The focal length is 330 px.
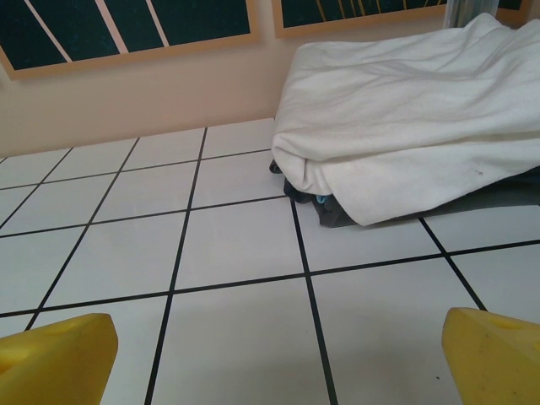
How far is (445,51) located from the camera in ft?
1.03

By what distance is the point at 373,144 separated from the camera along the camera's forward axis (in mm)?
214

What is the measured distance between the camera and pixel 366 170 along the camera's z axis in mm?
222

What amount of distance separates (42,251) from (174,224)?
121mm

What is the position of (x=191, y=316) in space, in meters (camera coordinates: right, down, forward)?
(-0.052, 0.074, 0.223)

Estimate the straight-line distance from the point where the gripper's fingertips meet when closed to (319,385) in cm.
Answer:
10.6

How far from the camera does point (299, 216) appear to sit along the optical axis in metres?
0.29

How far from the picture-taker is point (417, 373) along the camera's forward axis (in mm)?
175

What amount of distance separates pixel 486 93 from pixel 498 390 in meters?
0.20

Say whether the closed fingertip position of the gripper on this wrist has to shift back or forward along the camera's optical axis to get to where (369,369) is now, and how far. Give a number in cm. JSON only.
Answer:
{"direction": "forward", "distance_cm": 8.7}

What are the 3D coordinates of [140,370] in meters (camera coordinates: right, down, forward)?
(-0.077, 0.098, 0.196)

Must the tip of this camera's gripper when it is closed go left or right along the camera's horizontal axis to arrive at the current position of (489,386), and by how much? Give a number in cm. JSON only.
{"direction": "right", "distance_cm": 4.7}

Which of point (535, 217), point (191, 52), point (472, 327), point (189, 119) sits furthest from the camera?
point (189, 119)

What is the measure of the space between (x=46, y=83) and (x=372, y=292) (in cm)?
47.5

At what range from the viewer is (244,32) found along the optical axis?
419mm

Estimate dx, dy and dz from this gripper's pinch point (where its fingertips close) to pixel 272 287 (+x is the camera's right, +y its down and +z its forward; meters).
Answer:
(0.000, 0.022, 0.140)

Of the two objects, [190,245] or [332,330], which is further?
[190,245]

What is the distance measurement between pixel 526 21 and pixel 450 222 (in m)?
0.26

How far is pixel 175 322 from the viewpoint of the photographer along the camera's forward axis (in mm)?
220

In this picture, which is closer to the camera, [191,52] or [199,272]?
[199,272]

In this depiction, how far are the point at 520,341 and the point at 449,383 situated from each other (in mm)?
125

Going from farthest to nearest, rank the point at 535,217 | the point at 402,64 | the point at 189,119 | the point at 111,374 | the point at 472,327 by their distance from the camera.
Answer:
1. the point at 189,119
2. the point at 402,64
3. the point at 535,217
4. the point at 111,374
5. the point at 472,327

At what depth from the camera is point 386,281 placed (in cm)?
22.5

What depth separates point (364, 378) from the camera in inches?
6.94

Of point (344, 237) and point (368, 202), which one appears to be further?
point (344, 237)

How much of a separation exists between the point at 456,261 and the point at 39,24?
51.1cm

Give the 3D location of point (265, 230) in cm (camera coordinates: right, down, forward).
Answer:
(-0.4, 2.1, 28.3)
